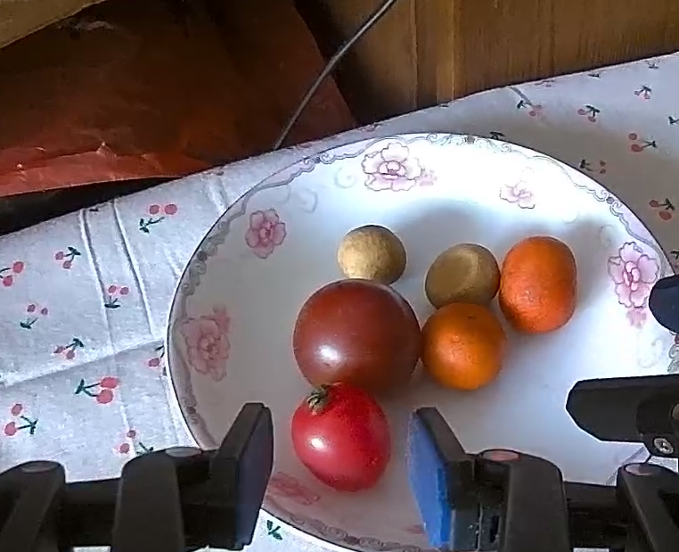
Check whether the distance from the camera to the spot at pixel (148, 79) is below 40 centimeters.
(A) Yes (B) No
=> (A) Yes
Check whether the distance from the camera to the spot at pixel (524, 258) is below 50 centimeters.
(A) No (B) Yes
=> (B) Yes
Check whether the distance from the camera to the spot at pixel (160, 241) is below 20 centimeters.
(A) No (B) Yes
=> (A) No
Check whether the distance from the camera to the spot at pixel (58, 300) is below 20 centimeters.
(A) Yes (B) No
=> (B) No
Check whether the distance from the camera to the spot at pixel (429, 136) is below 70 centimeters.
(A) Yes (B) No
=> (A) Yes
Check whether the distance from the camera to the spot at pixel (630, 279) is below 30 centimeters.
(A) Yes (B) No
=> (A) Yes
